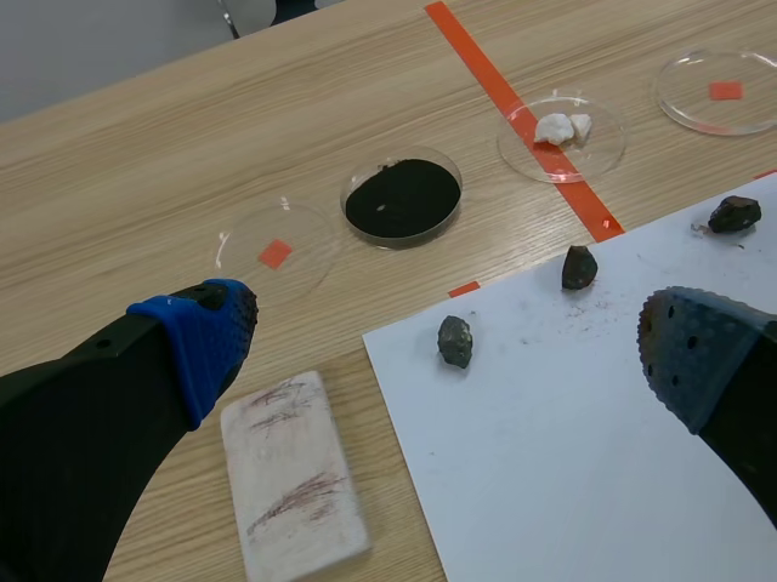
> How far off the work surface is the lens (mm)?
264 mm.
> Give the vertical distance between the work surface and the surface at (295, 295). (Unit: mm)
0 mm.
